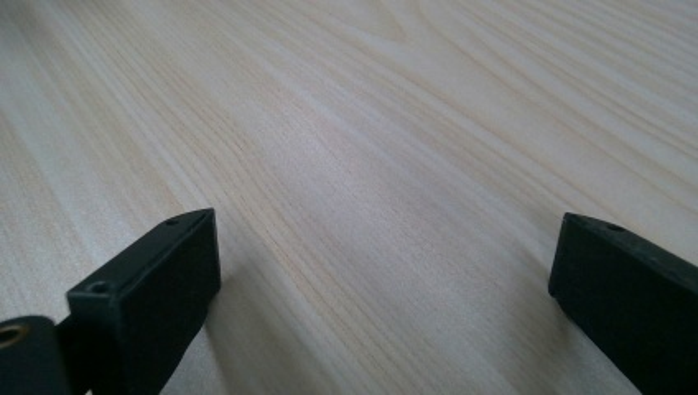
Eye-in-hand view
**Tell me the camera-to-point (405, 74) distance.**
The depth of point (405, 74) is 13.4 cm.

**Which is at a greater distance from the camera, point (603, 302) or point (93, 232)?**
Of point (603, 302) and point (93, 232), the more remote from the camera is point (93, 232).

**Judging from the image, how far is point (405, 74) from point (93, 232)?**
Point (405, 74) and point (93, 232) sit about 11.6 cm from each other.

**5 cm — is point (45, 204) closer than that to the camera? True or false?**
false

